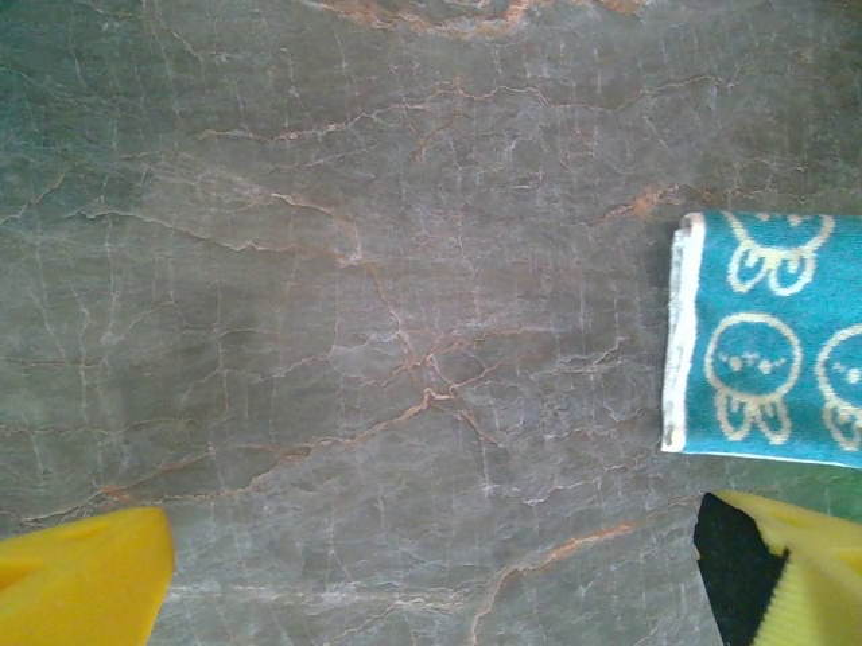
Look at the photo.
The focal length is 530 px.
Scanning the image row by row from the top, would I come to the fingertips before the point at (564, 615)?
yes
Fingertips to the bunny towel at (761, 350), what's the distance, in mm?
approximately 245 millimeters
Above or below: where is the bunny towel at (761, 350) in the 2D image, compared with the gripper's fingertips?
above
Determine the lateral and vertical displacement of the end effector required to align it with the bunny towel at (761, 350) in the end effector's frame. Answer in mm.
right by 168 millimeters, down by 57 millimeters
